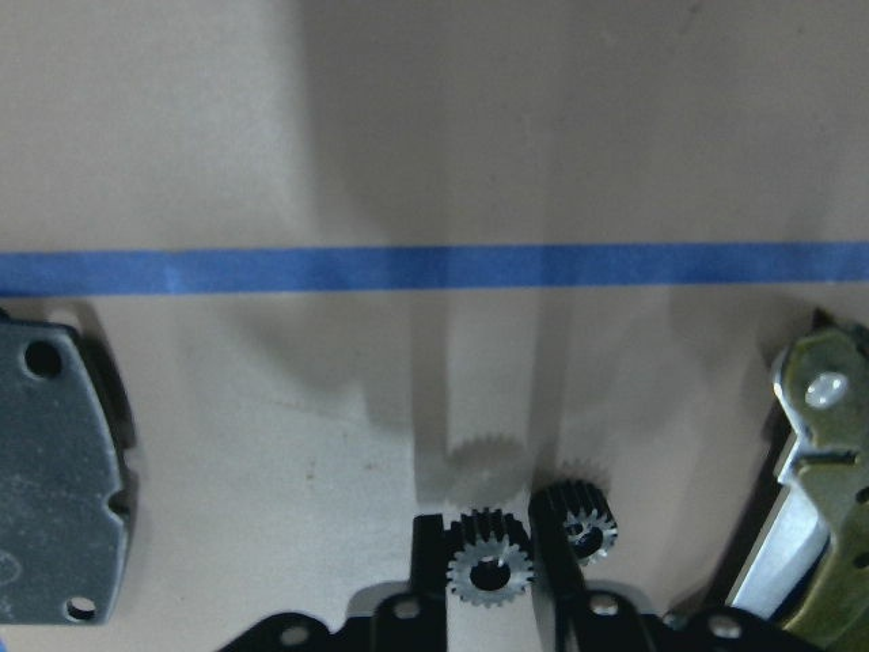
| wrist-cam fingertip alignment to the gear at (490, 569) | Right 0.1 cm / down 0.2 cm. |
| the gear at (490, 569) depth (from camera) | 15.7 cm. |
